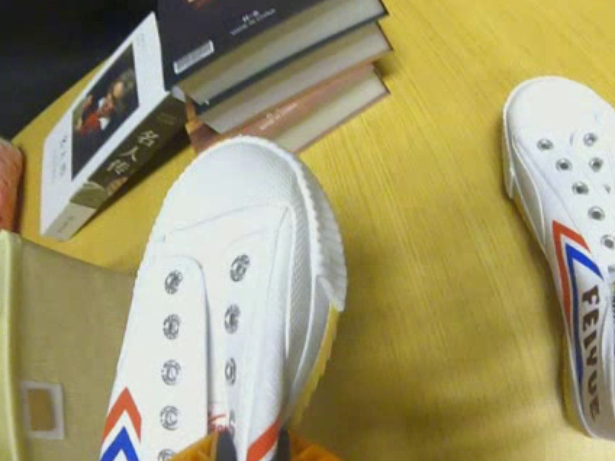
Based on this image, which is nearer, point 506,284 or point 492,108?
point 506,284

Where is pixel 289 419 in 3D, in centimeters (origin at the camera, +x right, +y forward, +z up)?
(-0.4, 12.8, -6.3)

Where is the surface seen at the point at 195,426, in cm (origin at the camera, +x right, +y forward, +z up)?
(-3.5, 13.8, -7.2)

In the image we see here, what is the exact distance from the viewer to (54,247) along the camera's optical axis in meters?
0.555

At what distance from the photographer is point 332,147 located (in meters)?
0.390

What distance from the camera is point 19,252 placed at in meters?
0.269

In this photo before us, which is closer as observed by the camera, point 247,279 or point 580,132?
point 247,279

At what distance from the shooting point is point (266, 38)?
303mm

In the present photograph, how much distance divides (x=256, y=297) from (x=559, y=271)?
168 mm

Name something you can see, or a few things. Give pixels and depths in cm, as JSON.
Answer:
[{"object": "beige storage box", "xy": [10, 390], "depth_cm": 22.1}]

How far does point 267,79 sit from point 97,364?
0.267 metres

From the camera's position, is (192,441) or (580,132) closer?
(192,441)

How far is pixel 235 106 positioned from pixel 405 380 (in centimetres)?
26.5

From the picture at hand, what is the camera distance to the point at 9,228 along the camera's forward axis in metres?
0.596

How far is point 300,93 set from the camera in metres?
0.365

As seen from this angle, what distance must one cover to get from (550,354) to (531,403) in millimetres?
36

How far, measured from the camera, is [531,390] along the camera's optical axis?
252 millimetres

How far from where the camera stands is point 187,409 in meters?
0.143
